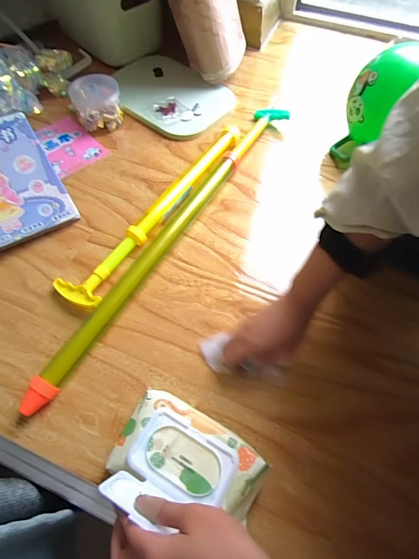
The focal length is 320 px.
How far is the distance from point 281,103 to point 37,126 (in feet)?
1.629

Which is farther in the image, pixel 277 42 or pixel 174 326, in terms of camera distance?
pixel 277 42

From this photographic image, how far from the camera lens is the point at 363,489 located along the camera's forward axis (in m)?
0.341

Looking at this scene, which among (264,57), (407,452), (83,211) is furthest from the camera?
(264,57)

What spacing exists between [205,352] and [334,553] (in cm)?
23.4

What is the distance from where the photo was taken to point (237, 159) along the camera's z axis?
1.767 feet

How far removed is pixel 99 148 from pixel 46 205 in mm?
164

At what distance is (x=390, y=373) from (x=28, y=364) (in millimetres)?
446

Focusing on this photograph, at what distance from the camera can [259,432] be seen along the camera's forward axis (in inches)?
14.33

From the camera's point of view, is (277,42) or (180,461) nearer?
(180,461)

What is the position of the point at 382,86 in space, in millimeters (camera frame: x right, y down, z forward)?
(258, -288, 482)

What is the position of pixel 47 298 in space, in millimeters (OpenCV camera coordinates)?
(-222, 26, 442)

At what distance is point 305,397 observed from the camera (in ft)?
1.249

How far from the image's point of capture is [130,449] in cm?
31.0

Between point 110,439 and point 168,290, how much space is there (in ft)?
0.632

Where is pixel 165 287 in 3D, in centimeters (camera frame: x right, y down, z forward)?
(-6.1, 1.1, 44.9)

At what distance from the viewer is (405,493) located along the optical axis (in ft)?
1.112

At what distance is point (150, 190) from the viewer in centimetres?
53.5

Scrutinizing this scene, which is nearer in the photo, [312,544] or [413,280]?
[312,544]

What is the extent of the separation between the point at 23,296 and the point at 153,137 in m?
0.355

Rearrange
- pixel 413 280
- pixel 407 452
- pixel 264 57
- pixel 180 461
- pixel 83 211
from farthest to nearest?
pixel 264 57, pixel 83 211, pixel 413 280, pixel 407 452, pixel 180 461

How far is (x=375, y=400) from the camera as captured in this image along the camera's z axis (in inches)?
14.95

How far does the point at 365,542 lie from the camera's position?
0.321 meters
